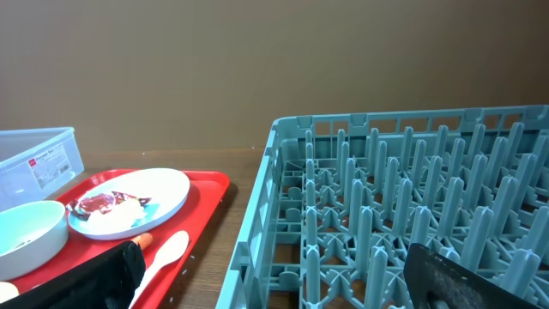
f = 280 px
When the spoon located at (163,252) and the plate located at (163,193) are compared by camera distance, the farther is the plate.
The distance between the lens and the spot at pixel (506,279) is 21.7 cm.
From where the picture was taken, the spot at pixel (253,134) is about 61.1 cm away.
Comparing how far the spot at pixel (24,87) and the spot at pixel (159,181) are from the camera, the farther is the spot at pixel (24,87).
